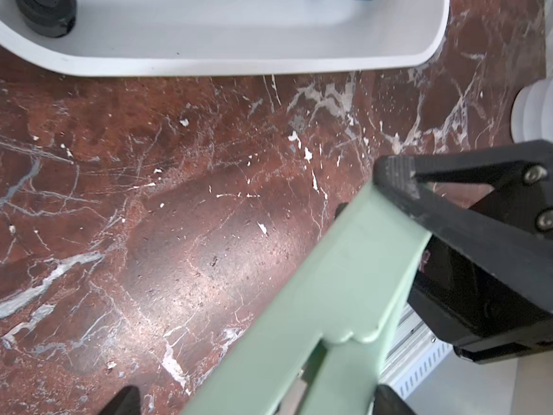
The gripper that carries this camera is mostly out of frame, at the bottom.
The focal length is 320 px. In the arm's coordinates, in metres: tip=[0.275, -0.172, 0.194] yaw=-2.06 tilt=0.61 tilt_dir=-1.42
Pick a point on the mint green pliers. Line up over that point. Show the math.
Mint green pliers: at (344, 283)
Going straight down, the gripper lands at: (256, 402)
Offset right in the picture ≈ 0.029 m
Offset up in the picture ≈ 0.030 m
Picture right, in the arm's axes = (cos(yaw), sin(yaw)) = (cos(-2.06), sin(-2.06)) = (-0.470, -0.883)
Picture up, in the arm's axes = (-sin(yaw), cos(yaw)) = (0.883, -0.470)
Move = offset right · picture right + offset up · picture up = 0.029 · (-0.470, -0.883) + 0.030 · (0.883, -0.470) = (0.013, -0.040) m
Goal = tip + move = (0.275, -0.172) + (0.013, -0.040) = (0.288, -0.212) m
Distance to move = √(0.013² + (-0.040)²) = 0.042 m
Already lined up (within 0.02 m)? 0.042 ≥ 0.02, so no
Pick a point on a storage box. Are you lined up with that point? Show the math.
Storage box: at (197, 64)
Going straight down, the gripper lands at: (256, 402)
Offset right in the picture ≈ 0.020 m, after correcting for the viewing angle (in raw pixels, the point is left of the landing spot)
Offset up in the picture ≈ 0.122 m
Picture right, in the arm's axes = (cos(yaw), sin(yaw)) = (cos(-2.06), sin(-2.06)) = (-0.470, -0.883)
Picture up, in the arm's axes = (-sin(yaw), cos(yaw)) = (0.883, -0.470)
Move = offset right · picture right + offset up · picture up = 0.020 · (-0.470, -0.883) + 0.122 · (0.883, -0.470) = (0.098, -0.075) m
Goal = tip + move = (0.275, -0.172) + (0.098, -0.075) = (0.373, -0.247) m
Distance to move = √(0.098² + (-0.075)²) = 0.123 m
Lined up (within 0.02 m)? 0.123 ≥ 0.02, so no
